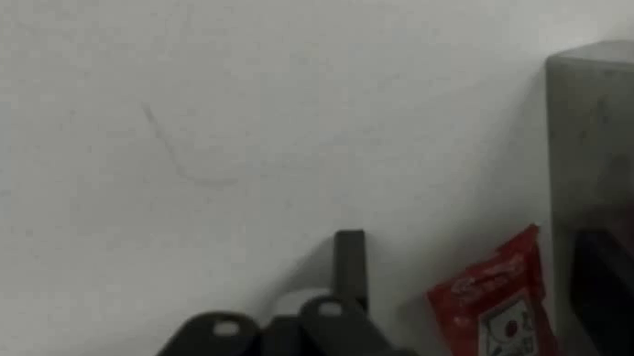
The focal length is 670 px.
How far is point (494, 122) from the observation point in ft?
0.573

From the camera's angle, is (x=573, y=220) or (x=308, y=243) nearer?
(x=308, y=243)

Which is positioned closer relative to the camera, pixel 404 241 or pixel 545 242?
pixel 404 241

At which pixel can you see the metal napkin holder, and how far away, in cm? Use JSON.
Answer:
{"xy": [631, 127], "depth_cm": 15.5}

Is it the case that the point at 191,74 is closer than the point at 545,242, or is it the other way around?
the point at 191,74

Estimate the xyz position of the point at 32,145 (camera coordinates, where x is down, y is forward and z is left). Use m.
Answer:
(-0.006, 0.132, 0.054)

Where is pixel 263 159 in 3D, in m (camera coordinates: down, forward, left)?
(-0.004, 0.152, 0.012)

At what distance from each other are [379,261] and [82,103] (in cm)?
8.1

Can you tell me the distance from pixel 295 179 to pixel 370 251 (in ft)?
0.096

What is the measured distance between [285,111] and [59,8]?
50mm

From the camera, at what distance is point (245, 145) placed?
0.489 feet

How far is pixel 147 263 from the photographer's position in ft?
0.483

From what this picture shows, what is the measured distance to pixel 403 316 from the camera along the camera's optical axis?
18.0 centimetres

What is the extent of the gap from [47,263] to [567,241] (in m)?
0.135

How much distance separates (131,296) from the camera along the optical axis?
148 millimetres

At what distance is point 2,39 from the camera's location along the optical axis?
125mm

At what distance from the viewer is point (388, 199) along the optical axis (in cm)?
16.8

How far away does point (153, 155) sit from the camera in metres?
0.142

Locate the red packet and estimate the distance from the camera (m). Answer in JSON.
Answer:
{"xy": [507, 338], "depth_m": 0.188}
